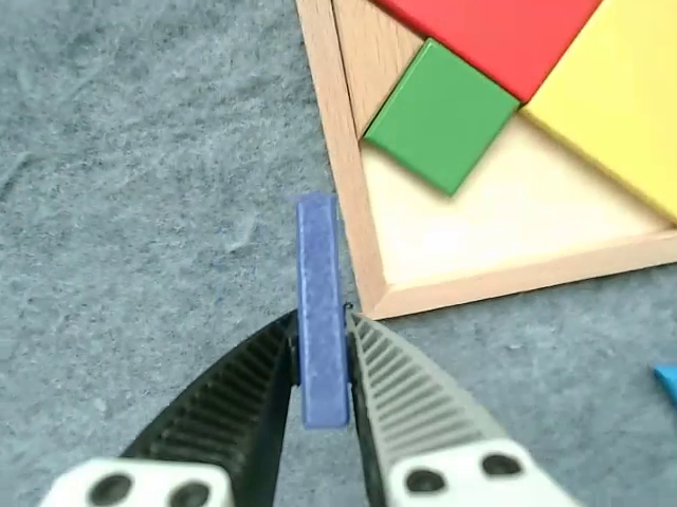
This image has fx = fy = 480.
Question: If I tell someone standing where the camera is to look right of the green square at (445, 111) to find the blue triangle at (666, 374), is that correct advice?
Answer: yes

Question: If a marble started at the green square at (445, 111) and rolled straight toward the right edge of the photo, would it cross the photo's centre line?
Answer: no

